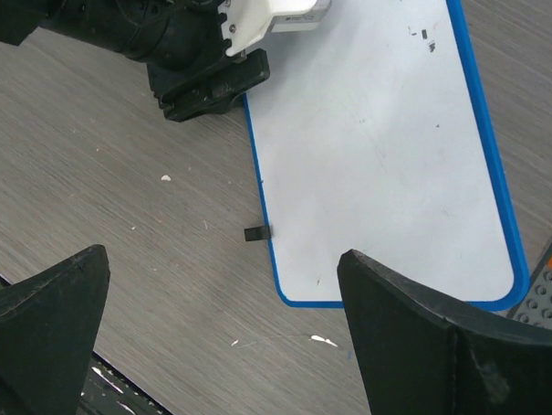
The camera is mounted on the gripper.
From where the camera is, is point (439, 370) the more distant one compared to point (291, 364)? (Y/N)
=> N
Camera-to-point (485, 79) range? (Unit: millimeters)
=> approximately 435 mm
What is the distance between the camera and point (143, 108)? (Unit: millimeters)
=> approximately 417 mm
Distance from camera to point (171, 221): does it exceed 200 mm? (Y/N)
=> Y
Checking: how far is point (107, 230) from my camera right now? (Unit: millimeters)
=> approximately 403 mm
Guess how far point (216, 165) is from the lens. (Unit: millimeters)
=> approximately 415 mm
